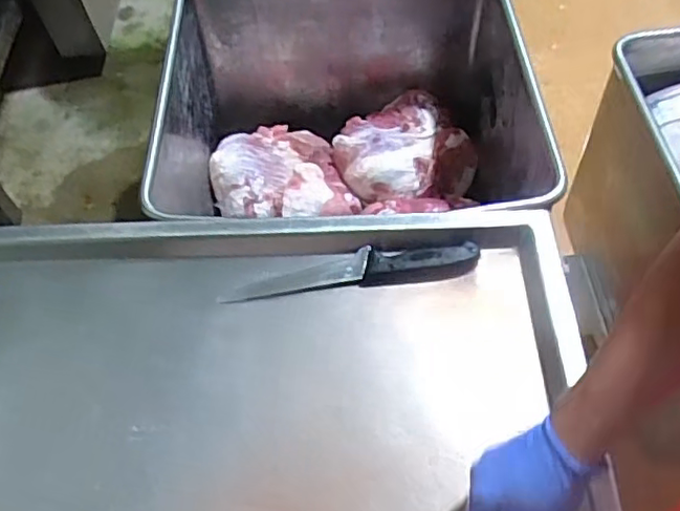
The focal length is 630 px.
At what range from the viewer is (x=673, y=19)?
2.38m

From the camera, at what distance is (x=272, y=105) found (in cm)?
160.6

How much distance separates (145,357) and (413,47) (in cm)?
103.4

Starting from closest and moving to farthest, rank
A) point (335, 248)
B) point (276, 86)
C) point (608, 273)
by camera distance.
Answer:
1. point (335, 248)
2. point (608, 273)
3. point (276, 86)

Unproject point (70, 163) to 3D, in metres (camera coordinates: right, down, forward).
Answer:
(-0.713, -0.244, 1.707)

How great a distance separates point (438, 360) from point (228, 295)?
0.25 meters

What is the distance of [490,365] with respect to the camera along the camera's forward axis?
2.282 feet

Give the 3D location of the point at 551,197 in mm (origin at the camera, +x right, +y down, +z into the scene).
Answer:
(309, -83, 919)

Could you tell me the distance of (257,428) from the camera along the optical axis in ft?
2.11

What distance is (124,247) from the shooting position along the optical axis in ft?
2.47

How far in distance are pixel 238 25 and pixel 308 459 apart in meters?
1.05

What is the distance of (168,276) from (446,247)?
330mm

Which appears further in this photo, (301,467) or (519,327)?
(519,327)

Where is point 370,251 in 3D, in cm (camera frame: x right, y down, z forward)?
(3.6, -0.5, 74.9)

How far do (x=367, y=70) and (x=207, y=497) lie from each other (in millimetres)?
1159

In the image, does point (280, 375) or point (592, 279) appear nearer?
point (280, 375)

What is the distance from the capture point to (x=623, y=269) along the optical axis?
1.37 m

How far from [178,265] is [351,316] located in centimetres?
21.5

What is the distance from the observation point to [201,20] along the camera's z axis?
51.92 inches

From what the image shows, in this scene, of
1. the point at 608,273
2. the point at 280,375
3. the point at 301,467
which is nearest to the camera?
the point at 301,467

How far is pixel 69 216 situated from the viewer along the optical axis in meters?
1.57

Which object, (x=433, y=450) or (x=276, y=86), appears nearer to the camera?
(x=433, y=450)

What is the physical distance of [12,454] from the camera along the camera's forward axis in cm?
64.1
